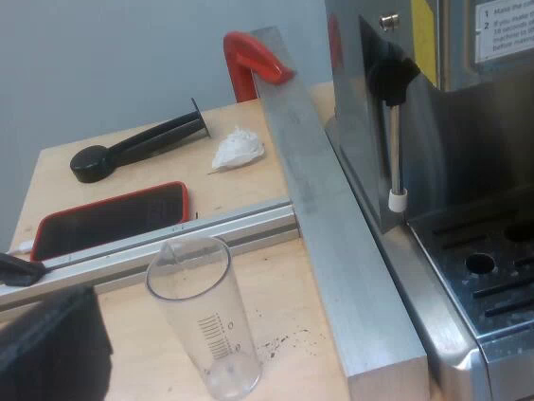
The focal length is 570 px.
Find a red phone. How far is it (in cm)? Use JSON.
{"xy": [110, 216], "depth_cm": 55.6}
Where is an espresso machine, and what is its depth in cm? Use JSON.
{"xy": [492, 136], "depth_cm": 40.2}
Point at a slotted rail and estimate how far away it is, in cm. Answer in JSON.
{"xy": [143, 249], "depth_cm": 49.7}
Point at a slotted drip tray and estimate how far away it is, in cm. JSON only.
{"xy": [530, 259], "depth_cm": 38.3}
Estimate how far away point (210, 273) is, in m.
0.372
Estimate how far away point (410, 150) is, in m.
0.392
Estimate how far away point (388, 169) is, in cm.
39.9
